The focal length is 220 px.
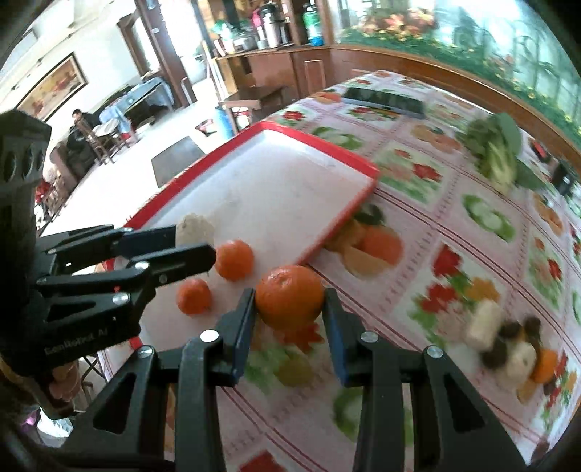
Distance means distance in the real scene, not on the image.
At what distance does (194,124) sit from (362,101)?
2.504m

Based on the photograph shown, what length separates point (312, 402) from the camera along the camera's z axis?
0.134 meters

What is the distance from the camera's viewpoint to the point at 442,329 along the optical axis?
0.463 ft

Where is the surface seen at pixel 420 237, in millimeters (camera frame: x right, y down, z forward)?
(129, -2, 191)

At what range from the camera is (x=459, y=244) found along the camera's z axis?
176mm

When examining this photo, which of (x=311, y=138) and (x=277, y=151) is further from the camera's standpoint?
(x=277, y=151)

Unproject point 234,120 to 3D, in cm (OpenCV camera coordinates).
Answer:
(-38.2, -83.7, 138.9)

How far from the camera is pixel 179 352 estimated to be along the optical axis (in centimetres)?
6.8

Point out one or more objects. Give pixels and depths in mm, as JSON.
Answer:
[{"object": "red-rimmed tray", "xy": [315, 203], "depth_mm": 231}, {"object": "flowered tablecloth", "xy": [454, 225], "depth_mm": 188}, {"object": "large tangerine", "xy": [289, 296], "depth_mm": 102}]

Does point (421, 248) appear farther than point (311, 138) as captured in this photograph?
No

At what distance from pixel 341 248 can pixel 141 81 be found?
15.924ft

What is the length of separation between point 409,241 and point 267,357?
0.537 ft

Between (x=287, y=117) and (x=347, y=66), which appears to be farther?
(x=347, y=66)

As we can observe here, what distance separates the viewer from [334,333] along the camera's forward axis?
0.083m

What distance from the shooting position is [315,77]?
1.123 metres

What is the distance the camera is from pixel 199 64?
3.113 meters

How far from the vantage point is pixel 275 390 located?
0.468 ft

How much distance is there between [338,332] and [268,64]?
5.267 ft
